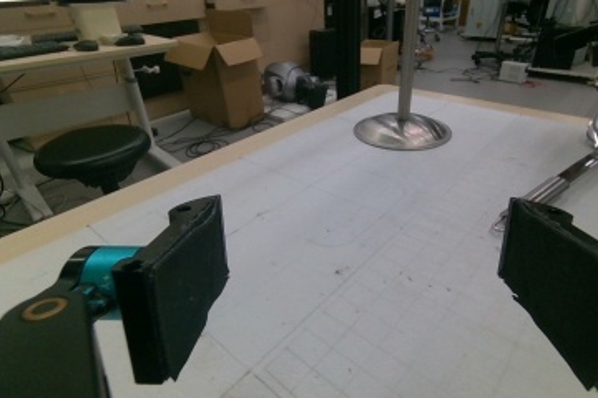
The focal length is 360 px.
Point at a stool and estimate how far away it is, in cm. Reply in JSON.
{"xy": [93, 155], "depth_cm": 101.2}
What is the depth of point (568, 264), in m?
0.075
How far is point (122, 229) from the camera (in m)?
0.363
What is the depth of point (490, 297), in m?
0.276
